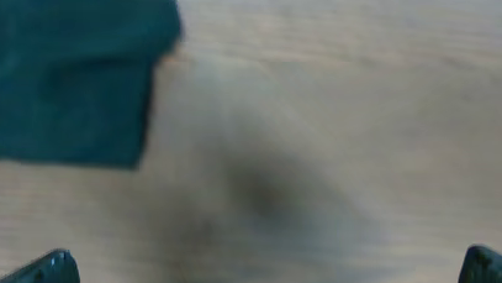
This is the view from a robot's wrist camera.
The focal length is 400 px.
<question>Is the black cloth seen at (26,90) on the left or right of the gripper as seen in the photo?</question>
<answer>left</answer>
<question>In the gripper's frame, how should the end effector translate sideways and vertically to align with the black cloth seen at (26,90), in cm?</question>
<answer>left by 17 centimetres, down by 3 centimetres</answer>
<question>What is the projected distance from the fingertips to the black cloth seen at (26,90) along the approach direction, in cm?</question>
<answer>20 centimetres</answer>
